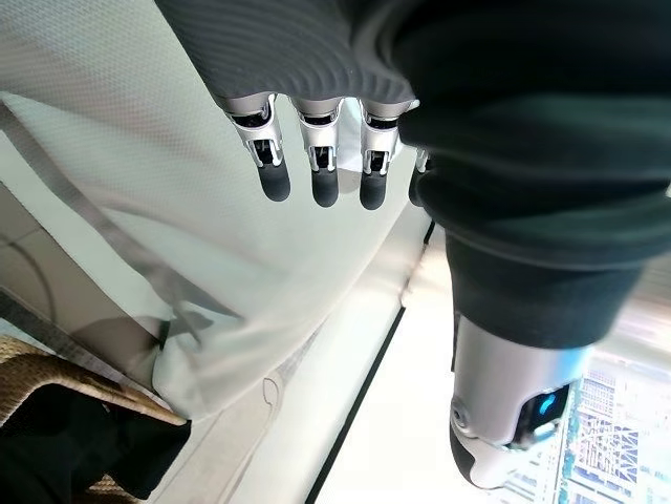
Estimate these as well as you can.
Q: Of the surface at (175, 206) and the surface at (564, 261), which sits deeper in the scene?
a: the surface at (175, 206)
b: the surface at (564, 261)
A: a
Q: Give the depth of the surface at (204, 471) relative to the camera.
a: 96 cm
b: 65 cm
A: a
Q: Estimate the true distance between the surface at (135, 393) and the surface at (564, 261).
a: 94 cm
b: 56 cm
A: b
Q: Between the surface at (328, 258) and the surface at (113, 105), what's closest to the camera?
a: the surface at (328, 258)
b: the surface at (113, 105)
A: b
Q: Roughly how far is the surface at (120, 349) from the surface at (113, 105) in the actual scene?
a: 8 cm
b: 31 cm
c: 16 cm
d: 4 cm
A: b
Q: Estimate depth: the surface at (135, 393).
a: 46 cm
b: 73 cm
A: a
